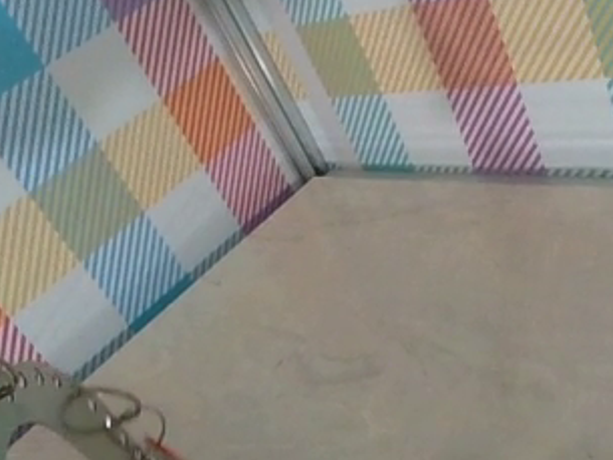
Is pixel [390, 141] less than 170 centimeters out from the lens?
Yes.

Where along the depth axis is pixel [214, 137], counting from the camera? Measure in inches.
The range from the camera to pixel [214, 137] is 36.5 inches.

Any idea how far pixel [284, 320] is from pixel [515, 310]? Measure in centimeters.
Pixel [515, 310] lies at a distance from pixel [284, 320] of about 22.3 centimeters.

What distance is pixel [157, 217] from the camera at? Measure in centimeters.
Seen from the camera, pixel [157, 217] lies at a depth of 89.0 centimeters.

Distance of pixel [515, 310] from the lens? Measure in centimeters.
In this image, the depth of pixel [515, 310] is roughly 55.9 centimeters.

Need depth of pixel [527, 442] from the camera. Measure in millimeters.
Measured from the camera, pixel [527, 442] is 453 millimeters away.

